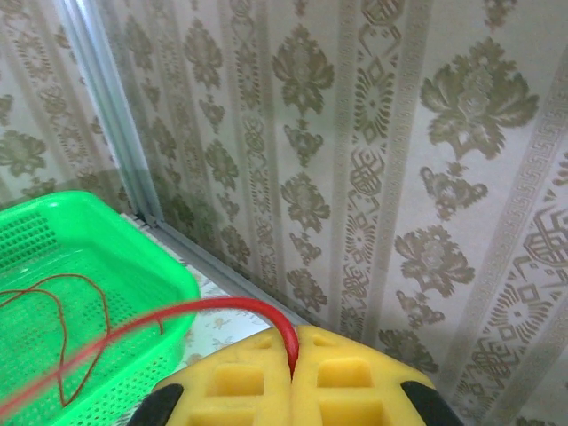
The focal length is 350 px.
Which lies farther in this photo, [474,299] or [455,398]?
[455,398]

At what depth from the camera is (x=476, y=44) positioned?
200 mm

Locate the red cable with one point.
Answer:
[222,306]

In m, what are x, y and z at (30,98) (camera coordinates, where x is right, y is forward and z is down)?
(-0.372, 0.498, -0.165)

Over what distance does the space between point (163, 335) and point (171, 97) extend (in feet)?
1.00

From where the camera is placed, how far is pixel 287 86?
0.31 metres

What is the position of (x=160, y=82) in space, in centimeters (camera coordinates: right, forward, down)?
(-16.9, 46.1, -17.4)

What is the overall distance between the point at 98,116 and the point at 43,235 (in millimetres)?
210

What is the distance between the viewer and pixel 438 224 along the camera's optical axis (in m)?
0.27

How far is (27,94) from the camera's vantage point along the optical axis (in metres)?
0.49

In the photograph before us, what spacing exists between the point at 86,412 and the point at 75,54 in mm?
491

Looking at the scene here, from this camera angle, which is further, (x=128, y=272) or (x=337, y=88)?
(x=128, y=272)

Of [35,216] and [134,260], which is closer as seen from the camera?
[134,260]

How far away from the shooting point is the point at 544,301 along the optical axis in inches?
9.49

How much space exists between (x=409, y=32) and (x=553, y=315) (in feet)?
0.72

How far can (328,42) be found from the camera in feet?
0.87

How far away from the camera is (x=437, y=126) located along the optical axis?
237 mm

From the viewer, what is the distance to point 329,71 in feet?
0.91
